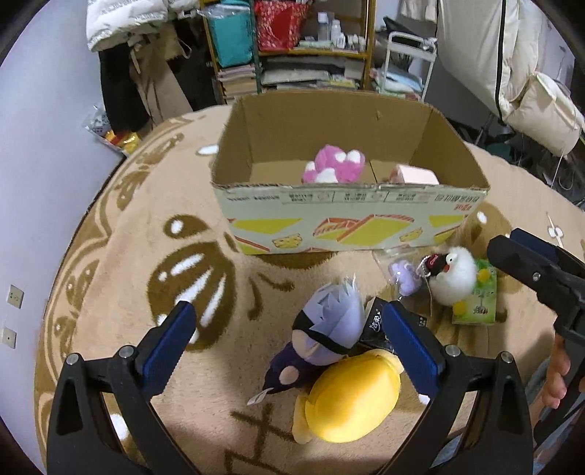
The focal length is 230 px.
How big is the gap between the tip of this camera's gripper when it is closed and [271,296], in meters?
0.093

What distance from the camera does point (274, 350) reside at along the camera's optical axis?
7.60 inches

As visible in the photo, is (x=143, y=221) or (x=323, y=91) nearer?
(x=323, y=91)

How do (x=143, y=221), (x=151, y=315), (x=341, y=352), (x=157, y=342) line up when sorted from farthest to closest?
(x=143, y=221), (x=151, y=315), (x=341, y=352), (x=157, y=342)

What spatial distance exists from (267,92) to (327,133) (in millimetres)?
92

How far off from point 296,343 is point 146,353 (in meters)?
0.109

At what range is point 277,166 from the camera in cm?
29.4

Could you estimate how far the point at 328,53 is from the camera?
0.696 m

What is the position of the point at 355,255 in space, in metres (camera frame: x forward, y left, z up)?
(0.236, -0.072, -0.018)

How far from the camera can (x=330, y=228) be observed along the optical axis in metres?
0.193

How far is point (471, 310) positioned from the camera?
170 mm

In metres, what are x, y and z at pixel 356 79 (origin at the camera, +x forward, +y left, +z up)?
(0.823, -0.312, 0.741)

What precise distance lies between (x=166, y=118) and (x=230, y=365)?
1.124 meters

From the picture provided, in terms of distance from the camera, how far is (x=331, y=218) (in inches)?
7.00

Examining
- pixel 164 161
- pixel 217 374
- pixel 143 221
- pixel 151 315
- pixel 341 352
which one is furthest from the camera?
pixel 164 161

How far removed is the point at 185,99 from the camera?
2.677ft

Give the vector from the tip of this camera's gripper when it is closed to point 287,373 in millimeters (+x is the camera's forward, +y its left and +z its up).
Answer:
(4, 1, -58)

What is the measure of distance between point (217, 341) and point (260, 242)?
4.25 inches

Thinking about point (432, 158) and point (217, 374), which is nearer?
point (217, 374)

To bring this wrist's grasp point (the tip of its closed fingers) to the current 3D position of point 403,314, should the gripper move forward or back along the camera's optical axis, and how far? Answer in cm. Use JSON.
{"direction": "back", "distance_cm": 3.9}

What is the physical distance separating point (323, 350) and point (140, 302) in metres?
0.211

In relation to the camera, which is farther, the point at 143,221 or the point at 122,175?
the point at 122,175

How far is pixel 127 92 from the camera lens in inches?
23.83

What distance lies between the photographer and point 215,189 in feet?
0.466

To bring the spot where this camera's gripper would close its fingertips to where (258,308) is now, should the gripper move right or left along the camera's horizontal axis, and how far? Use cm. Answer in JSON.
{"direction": "left", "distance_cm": 3.0}

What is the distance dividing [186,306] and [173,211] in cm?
21.1

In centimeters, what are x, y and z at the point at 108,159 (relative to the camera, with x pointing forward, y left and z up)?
(84.4, 94.8, 41.8)
